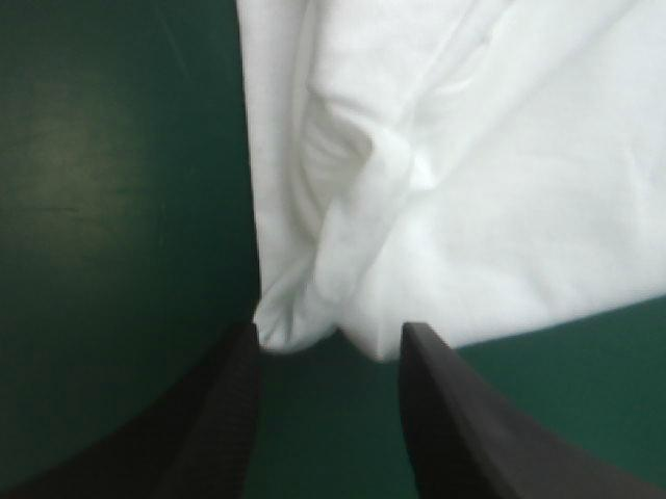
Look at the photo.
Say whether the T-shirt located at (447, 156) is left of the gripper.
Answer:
No.
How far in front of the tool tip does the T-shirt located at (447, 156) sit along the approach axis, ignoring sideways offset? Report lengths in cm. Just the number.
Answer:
3.3
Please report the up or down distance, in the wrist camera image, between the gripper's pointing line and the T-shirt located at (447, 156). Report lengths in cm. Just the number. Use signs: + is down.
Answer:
-4.0
